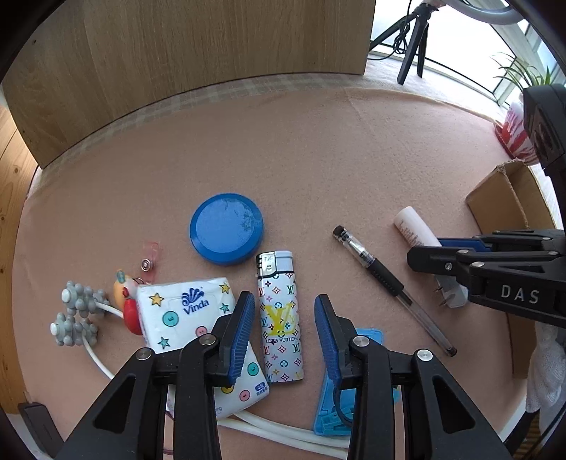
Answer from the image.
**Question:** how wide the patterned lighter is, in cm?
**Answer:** 2.2 cm

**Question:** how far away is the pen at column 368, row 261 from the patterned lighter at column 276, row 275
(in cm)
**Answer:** 6.3 cm

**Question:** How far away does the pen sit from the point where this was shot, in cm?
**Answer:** 13.9 cm

